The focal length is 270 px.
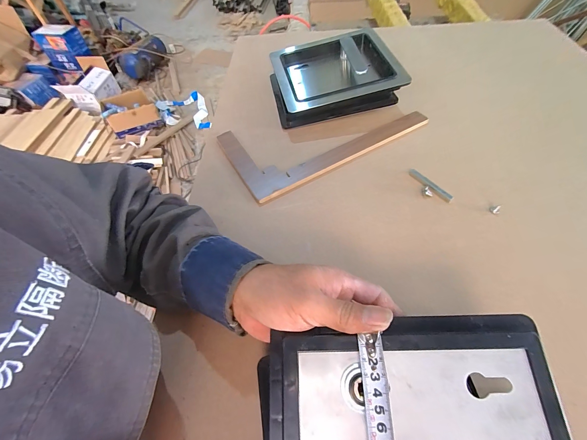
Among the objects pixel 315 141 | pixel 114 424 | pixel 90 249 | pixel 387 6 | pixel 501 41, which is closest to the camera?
pixel 114 424

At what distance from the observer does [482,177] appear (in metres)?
0.425

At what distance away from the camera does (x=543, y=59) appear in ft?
1.894

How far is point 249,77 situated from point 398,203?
457 millimetres

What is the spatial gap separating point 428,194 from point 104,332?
1.318 feet

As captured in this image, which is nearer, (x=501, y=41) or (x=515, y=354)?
(x=515, y=354)

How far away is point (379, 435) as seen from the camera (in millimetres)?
180

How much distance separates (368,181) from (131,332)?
0.353 m

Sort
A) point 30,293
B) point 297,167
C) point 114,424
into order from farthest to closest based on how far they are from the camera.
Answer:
1. point 297,167
2. point 114,424
3. point 30,293

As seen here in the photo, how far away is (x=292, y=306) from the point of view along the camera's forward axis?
0.205m

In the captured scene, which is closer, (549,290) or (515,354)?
(515,354)

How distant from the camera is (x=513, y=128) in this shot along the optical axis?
50.0 cm

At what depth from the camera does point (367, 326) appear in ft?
0.658

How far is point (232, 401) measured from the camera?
26.5cm

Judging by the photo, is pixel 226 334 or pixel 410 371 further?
pixel 226 334

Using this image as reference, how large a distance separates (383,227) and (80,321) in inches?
13.11

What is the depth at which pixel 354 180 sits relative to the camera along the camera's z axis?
16.58 inches

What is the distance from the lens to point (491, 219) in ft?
1.206

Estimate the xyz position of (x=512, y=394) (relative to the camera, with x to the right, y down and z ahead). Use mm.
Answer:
(158, 126, 194)

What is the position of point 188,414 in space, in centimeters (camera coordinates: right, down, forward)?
(-10.2, 18.9, 26.1)

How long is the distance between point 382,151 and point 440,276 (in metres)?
0.221

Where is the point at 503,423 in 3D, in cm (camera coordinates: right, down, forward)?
(14.7, 14.2, 18.8)

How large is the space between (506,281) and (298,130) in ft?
1.257
